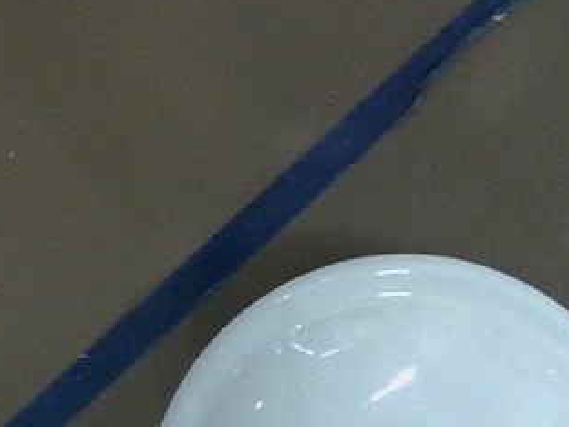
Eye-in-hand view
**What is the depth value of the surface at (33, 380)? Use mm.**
214 millimetres

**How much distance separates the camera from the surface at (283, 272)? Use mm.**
200 millimetres

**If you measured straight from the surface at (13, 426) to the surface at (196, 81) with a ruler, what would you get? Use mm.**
96 millimetres

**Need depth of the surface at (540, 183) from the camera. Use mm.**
188 millimetres

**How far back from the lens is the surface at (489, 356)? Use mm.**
176 millimetres

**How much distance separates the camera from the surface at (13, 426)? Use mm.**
216 millimetres

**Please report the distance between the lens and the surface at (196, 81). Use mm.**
196 millimetres

